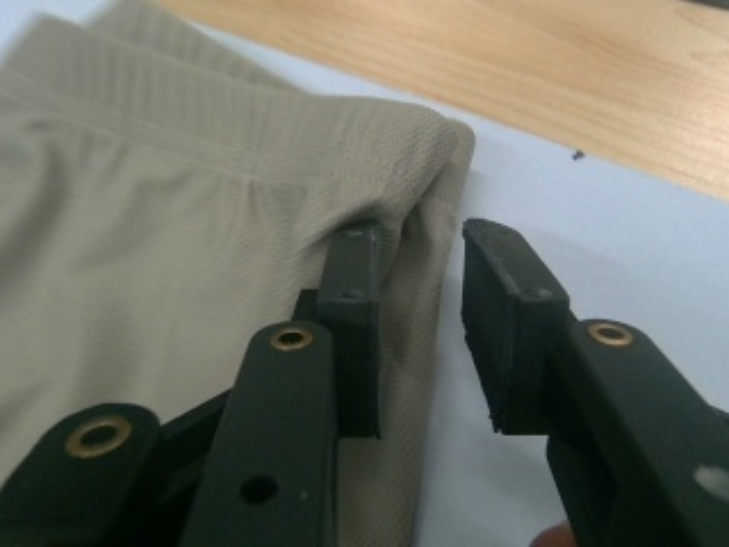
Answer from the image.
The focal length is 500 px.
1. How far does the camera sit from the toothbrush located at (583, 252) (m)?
Not visible.
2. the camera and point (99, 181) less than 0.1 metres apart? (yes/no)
No.
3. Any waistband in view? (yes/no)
Yes.
